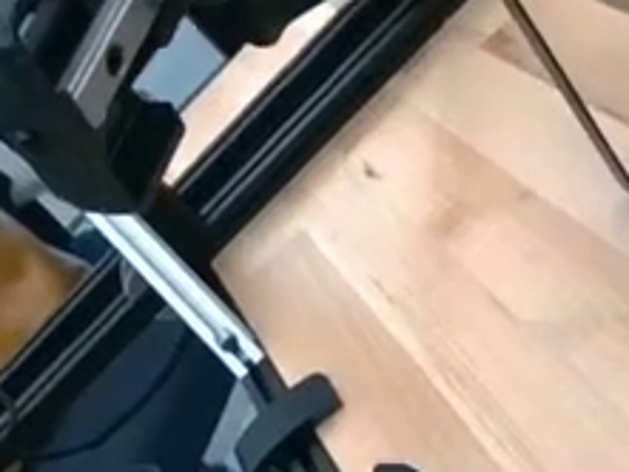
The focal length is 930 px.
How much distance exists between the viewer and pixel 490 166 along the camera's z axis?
47.4cm

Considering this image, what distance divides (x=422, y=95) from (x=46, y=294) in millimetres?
732

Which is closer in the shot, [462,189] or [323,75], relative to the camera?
[462,189]

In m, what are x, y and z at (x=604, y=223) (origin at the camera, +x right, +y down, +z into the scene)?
(0.119, -0.004, 0.408)

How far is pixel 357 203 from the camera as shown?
521 millimetres

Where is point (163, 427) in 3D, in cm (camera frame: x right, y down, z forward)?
(-16.4, 20.8, 97.2)

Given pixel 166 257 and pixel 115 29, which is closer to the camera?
pixel 115 29

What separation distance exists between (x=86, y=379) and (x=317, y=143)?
0.699ft

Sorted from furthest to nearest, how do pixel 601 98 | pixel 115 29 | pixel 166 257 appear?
pixel 166 257
pixel 601 98
pixel 115 29

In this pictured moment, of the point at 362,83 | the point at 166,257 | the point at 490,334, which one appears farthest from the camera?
the point at 362,83

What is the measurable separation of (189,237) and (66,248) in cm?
71.9

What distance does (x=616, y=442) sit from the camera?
13.46 inches

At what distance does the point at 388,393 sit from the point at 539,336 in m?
0.072

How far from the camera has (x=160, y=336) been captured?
780 mm

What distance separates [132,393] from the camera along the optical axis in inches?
33.94

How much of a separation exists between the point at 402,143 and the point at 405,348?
0.140 metres

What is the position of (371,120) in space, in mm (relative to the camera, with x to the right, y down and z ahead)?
(31, -66, 561)

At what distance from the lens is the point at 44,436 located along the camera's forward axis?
0.599 meters

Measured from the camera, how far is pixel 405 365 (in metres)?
0.426

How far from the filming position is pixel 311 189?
55.6cm

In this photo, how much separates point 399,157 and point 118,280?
0.208 metres

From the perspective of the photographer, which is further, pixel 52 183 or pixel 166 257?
pixel 166 257

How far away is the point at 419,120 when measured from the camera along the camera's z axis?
1.743ft
